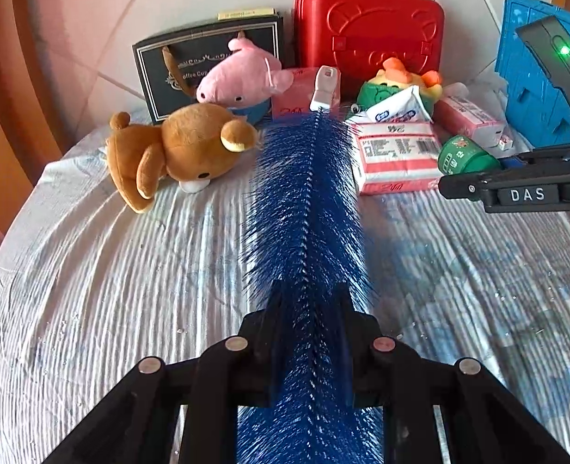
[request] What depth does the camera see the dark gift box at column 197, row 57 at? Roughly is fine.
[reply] 41 centimeters.
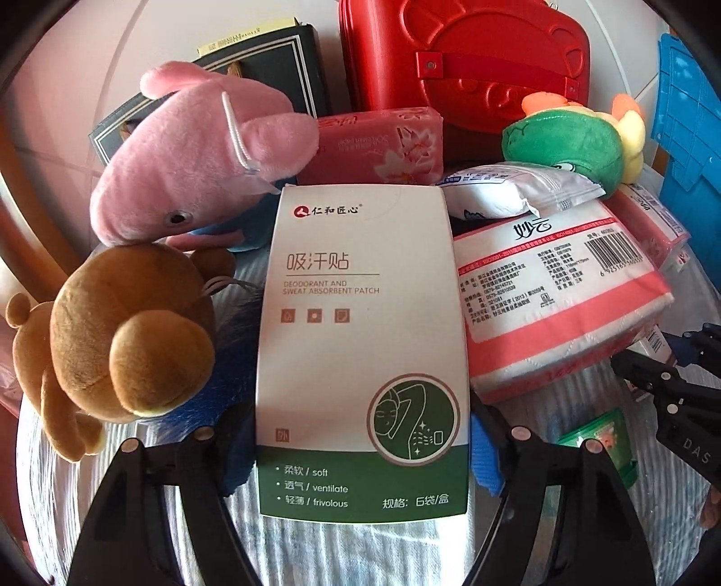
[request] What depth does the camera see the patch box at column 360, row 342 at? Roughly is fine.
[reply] 10 centimeters.
